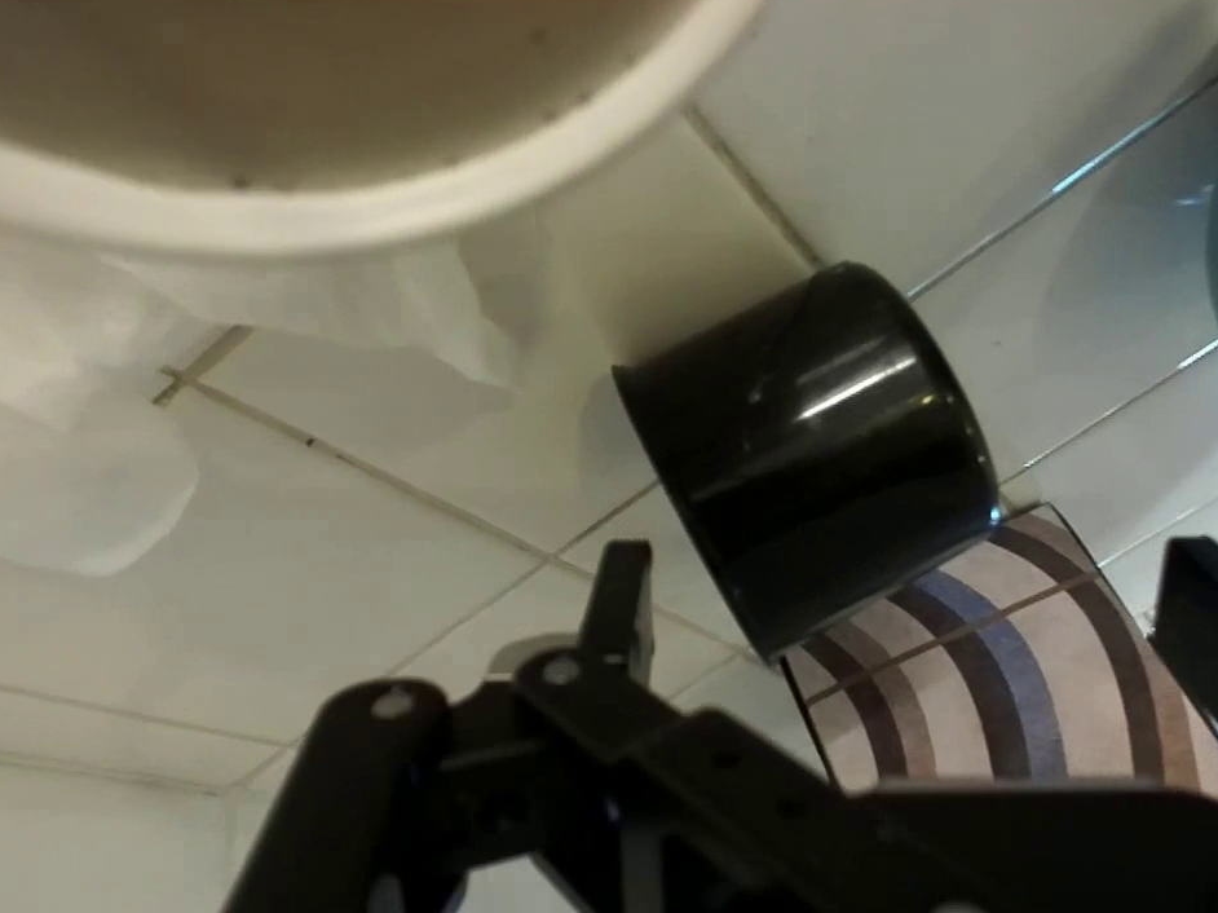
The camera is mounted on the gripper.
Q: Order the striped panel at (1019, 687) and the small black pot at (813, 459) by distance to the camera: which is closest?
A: The small black pot
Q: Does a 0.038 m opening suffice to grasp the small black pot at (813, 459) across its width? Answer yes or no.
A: No
